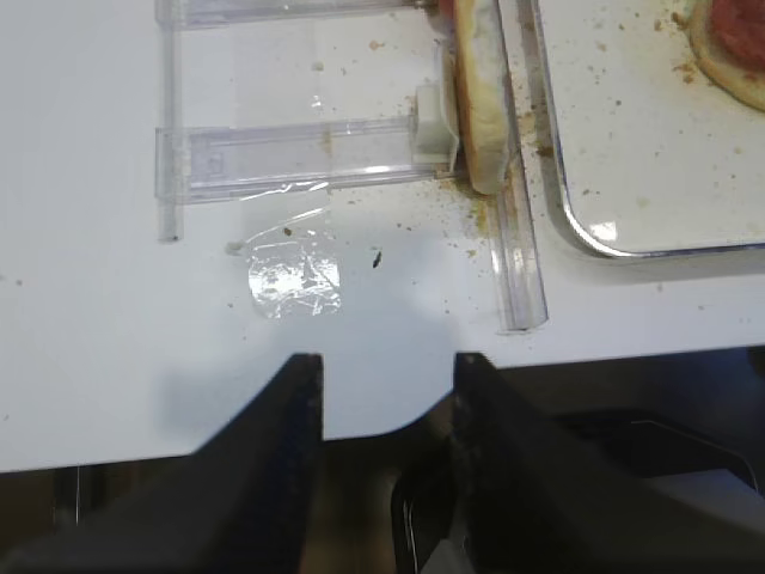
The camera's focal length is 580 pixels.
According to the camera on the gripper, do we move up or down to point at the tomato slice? Up.
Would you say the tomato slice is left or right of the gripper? Right.
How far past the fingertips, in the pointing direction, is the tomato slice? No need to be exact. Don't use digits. Two hundred nine millimetres.
